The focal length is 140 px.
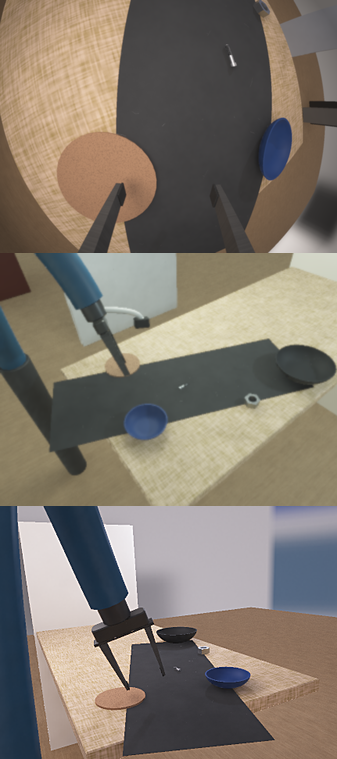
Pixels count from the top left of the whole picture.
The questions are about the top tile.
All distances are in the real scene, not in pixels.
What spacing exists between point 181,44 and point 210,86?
5.6 cm

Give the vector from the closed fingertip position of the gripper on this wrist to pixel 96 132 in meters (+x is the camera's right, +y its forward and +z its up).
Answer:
(-0.064, 0.005, 0.049)

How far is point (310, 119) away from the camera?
1.313m

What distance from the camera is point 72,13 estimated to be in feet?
0.301

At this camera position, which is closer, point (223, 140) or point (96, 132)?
point (96, 132)

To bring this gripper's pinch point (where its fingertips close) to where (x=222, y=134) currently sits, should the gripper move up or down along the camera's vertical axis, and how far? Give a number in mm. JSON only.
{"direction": "up", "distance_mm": 45}

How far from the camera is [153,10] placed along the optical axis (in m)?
0.118

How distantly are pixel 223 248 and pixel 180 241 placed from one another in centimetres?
13.2

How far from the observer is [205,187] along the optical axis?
0.158m

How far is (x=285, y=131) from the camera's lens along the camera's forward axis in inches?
7.24

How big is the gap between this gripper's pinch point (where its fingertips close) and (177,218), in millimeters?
77

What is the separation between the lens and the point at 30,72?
0.087 meters

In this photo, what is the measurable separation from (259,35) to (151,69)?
0.671 feet

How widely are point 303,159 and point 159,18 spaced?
295.2 centimetres

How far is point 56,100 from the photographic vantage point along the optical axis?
10.1 cm

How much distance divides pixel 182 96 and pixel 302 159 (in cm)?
277.5

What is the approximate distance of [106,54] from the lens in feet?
0.366

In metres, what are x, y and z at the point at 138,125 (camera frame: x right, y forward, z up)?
(-0.028, 0.127, 0.002)

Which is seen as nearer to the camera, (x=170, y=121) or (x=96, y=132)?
(x=96, y=132)

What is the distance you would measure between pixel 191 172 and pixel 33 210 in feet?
4.054

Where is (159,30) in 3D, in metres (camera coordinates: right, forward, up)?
(-0.010, 0.123, 0.100)

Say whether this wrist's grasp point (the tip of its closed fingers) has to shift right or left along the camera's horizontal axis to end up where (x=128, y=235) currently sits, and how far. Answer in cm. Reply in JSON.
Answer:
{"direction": "left", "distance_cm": 5.0}

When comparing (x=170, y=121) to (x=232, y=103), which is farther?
(x=232, y=103)

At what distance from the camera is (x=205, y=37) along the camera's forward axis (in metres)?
0.140

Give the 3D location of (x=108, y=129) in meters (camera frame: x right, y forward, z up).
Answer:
(-0.054, 0.120, -0.003)
